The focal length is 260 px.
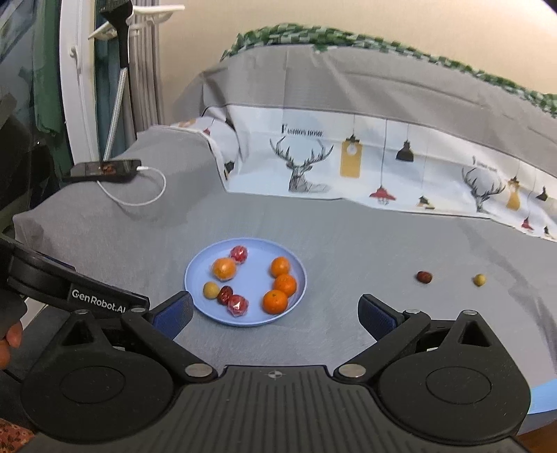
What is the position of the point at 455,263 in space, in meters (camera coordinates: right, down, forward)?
(0.404, 0.067, 0.485)

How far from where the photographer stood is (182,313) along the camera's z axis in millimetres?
115

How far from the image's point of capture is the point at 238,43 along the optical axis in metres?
0.778

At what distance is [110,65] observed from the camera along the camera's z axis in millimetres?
686

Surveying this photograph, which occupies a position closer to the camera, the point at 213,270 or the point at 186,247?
the point at 213,270

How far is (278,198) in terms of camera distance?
2.285ft

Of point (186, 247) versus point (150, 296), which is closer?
point (150, 296)

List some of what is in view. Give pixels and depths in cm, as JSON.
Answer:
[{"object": "small yellow-green fruit", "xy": [479, 279], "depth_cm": 42.3}, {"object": "small dark-red date", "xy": [424, 277], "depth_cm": 44.3}]

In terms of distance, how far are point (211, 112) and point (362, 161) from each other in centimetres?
51.2

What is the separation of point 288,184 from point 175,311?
0.673 m

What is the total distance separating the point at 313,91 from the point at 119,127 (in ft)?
2.409

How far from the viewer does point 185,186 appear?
537 millimetres

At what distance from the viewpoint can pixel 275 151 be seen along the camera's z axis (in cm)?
76.9

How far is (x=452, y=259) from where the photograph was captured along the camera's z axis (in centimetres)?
49.5

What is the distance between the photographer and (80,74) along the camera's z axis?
721 millimetres

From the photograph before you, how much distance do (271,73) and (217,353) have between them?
2.546ft

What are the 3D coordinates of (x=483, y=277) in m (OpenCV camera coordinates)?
(0.443, 0.093, 0.422)

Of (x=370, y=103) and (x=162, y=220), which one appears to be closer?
(x=162, y=220)
